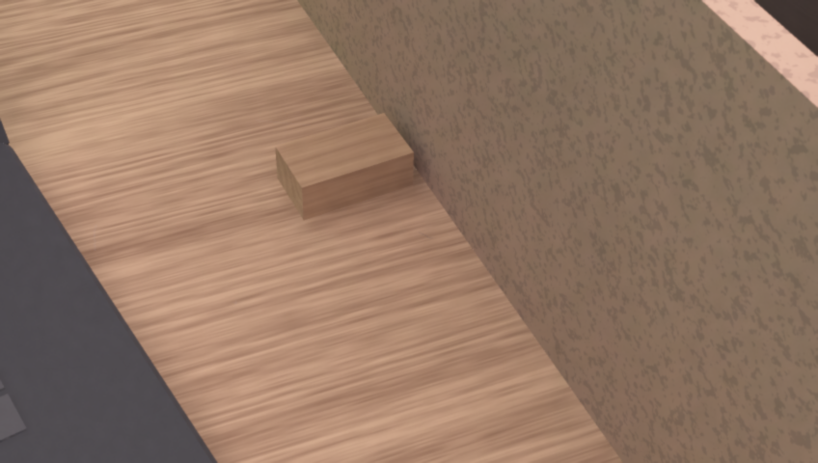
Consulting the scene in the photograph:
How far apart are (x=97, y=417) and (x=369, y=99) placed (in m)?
0.190

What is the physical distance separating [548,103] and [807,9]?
0.119 metres

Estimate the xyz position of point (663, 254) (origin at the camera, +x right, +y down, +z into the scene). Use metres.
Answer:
(0.068, 0.006, 0.350)

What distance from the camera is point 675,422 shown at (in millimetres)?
372

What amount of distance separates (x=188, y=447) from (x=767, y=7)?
0.816 ft

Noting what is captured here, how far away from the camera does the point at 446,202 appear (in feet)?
1.611

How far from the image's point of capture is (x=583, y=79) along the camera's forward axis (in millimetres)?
363

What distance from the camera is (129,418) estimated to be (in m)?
0.408

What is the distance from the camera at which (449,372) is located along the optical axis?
438 millimetres

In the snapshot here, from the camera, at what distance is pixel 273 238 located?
1.583 feet

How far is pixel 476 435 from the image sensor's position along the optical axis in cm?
42.0

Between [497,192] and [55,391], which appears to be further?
[497,192]

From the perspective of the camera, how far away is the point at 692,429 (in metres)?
0.364

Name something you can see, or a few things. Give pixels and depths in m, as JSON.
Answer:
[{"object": "block", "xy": [344, 166], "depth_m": 0.486}]

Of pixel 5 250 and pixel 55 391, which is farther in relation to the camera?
pixel 5 250

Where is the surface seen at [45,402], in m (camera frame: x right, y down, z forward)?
(-0.114, 0.054, 0.412)

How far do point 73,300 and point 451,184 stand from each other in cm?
14.0

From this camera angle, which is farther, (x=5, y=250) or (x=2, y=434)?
(x=5, y=250)
